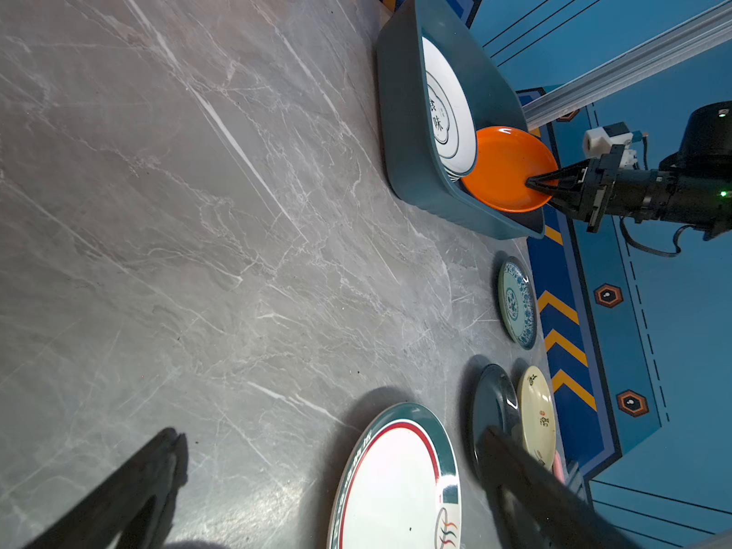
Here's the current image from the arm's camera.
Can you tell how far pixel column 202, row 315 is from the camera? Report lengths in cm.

18.6 cm.

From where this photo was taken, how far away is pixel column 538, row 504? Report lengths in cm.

7.7 cm.

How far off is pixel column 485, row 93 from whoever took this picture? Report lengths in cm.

53.3 cm.

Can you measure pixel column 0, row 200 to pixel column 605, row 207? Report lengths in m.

0.591 m.

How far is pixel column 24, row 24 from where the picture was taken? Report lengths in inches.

5.5 in.

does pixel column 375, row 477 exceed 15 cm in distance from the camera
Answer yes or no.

Yes.

